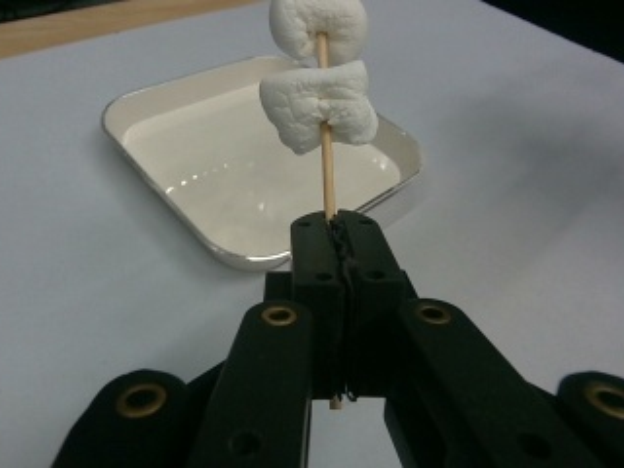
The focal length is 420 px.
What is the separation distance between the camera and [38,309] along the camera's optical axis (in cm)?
17.6

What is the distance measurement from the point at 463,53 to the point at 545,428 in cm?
42.7

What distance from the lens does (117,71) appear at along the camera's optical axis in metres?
0.302

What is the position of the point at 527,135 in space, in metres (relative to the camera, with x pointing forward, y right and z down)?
(0.331, 0.164, -0.075)

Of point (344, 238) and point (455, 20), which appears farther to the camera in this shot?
point (455, 20)

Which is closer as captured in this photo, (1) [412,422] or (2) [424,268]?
(1) [412,422]

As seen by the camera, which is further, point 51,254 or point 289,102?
point 51,254

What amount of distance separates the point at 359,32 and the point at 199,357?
5.35 inches

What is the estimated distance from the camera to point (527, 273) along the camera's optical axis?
0.774ft

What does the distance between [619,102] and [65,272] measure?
45.8cm

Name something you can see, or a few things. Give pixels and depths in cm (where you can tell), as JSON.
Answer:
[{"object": "wooden skewer", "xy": [326, 180]}, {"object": "white tray", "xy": [172, 147], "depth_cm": 25.4}]

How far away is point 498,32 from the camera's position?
1.513 feet

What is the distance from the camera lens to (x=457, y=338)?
0.067 m

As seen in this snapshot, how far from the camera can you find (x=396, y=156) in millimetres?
274

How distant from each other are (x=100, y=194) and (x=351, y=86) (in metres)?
0.179

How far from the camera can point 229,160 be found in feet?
0.836

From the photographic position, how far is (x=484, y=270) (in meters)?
0.232

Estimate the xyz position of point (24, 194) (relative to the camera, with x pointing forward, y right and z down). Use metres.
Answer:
(0.215, -0.152, -0.021)
